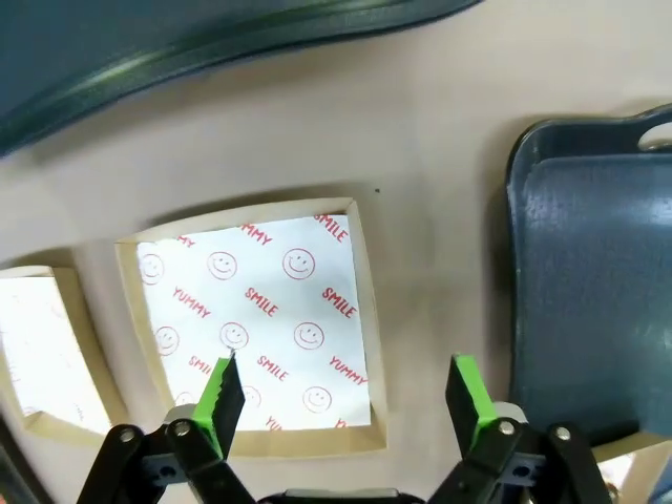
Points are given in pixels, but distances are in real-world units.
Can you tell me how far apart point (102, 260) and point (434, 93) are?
225 mm

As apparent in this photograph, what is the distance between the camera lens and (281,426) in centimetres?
23.4

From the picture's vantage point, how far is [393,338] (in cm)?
21.4

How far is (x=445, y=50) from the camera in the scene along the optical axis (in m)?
0.175

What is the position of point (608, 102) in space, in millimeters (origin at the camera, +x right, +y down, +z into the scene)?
(161, -94, 171)

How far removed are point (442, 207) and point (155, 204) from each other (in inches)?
6.41

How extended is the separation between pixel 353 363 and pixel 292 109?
14.7cm

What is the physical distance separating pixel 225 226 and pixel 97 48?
6.05 inches

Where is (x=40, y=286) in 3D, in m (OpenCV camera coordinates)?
(-0.220, 0.019, 0.222)

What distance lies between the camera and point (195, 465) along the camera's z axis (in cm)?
7.8

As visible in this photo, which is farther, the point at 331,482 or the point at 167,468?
the point at 331,482

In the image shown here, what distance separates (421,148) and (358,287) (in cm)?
8.2

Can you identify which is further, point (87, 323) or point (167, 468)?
point (87, 323)

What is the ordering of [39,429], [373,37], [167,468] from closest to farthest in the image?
[167,468], [373,37], [39,429]

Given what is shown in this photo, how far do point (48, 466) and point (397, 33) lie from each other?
503mm

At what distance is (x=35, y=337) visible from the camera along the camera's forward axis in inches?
9.27

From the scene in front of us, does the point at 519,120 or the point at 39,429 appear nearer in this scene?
the point at 519,120

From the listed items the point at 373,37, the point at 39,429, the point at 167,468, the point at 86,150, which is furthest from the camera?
the point at 39,429

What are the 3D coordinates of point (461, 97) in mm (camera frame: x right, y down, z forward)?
(65, -85, 180)

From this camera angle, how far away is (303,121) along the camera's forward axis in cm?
19.0

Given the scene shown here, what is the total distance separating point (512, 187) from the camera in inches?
6.36

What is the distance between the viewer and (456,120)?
184 millimetres

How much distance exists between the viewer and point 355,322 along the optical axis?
0.699 feet
